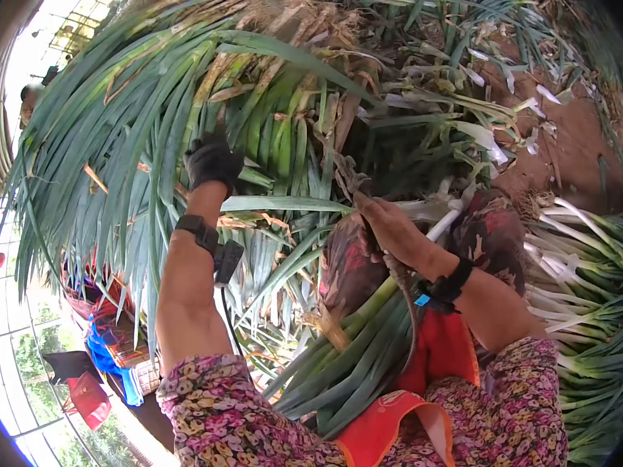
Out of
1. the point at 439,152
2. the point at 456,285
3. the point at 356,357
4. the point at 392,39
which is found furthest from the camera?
the point at 392,39

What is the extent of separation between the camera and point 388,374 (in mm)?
297

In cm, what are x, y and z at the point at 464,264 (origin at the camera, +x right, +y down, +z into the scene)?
(18.5, 3.7, 24.5)

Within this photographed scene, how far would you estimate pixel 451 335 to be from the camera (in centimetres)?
29.9

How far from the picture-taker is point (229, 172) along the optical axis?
357mm

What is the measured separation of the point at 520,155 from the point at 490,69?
374 millimetres

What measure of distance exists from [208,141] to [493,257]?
47.5 centimetres

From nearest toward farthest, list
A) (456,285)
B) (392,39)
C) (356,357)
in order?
(456,285)
(356,357)
(392,39)

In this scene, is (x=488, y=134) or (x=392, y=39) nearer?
(x=488, y=134)

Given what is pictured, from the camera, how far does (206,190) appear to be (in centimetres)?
31.8

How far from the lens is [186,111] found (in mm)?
402

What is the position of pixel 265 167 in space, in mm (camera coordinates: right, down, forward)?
(-100, -142, 494)

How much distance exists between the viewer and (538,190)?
526mm

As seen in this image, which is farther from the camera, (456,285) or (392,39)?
(392,39)

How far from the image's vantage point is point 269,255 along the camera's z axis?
551mm

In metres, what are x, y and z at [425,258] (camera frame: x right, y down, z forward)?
(0.133, 0.029, 0.258)

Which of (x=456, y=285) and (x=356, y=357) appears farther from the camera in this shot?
(x=356, y=357)

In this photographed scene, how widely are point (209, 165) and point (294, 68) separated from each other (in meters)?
0.32

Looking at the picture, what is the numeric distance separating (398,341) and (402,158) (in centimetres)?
56.5

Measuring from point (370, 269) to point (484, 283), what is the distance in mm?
197

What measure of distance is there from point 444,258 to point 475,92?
754 mm

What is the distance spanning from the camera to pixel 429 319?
0.35 metres

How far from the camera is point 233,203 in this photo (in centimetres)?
47.1
